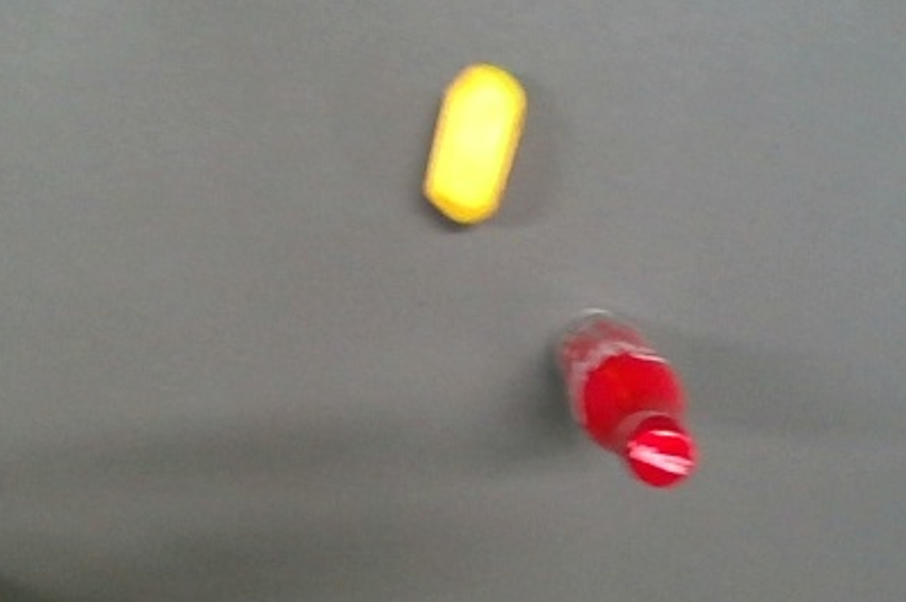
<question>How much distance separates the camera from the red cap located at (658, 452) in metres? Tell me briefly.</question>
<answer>The depth of the red cap located at (658, 452) is 0.358 metres.</answer>
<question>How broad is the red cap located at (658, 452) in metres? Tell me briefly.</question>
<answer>To fit around the red cap located at (658, 452), the fingers should spread 0.027 metres.</answer>
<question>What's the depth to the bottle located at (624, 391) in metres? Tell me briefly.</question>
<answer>The bottle located at (624, 391) has a depth from the camera of 0.401 metres.</answer>
